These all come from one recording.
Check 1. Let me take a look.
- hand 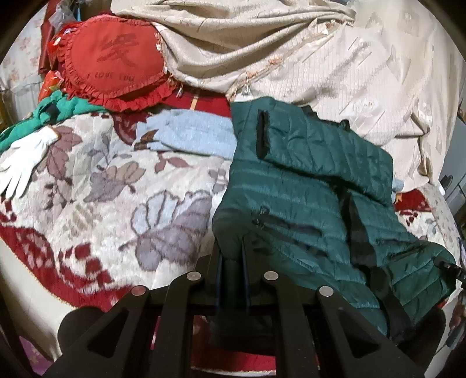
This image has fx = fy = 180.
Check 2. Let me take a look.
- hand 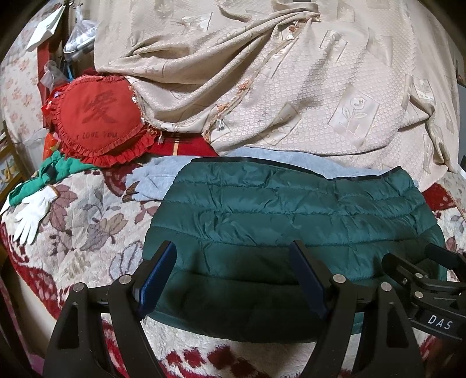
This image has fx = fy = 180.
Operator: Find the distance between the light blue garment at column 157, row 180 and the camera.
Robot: 15.4 inches
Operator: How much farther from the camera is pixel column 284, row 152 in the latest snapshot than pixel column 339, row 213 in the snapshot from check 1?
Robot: 5.4 inches
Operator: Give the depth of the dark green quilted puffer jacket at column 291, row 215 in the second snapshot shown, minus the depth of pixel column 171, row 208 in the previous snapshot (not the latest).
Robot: -2.5 inches
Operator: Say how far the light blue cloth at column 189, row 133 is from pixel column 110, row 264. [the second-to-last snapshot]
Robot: 11.7 inches
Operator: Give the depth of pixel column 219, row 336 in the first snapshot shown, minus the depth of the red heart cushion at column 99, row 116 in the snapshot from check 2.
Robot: -11.7 inches
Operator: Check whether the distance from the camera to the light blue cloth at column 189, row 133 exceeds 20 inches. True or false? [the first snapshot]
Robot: false
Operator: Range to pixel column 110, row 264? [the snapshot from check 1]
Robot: 6.9 inches
